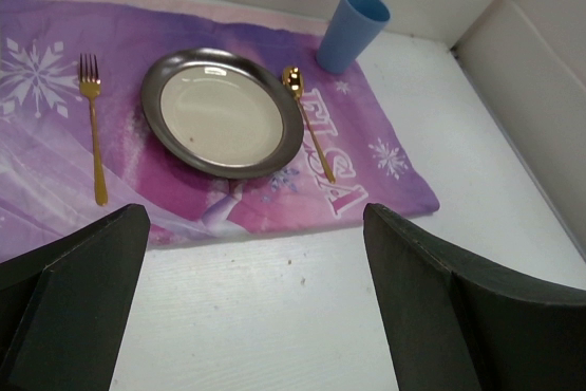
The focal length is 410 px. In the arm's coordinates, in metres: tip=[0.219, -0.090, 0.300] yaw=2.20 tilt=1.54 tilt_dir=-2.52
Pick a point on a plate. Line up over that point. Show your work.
Plate: pixel (220, 112)
Where the gripper would land: (143, 371)
Gap right in the image: about 0.043 m
Gap up in the image: about 0.325 m
Image right, in the arm's axes = (cos(yaw), sin(yaw)) = (cos(2.20), sin(2.20)) = (-0.589, 0.808)
Image up, in the arm's axes = (-sin(yaw), cos(yaw)) = (-0.808, -0.589)
Move = gap right * image right + gap up * image up = 0.043 * (-0.589, 0.808) + 0.325 * (-0.808, -0.589) = (-0.288, -0.157) m
Target = tip + move = (0.219, -0.090) + (-0.288, -0.157) = (-0.069, -0.247) m
Length of the move = sqrt((-0.288)^2 + (-0.157)^2) = 0.328 m
Lined up before the move (within 0.02 m)? 0.328 >= 0.02, so no
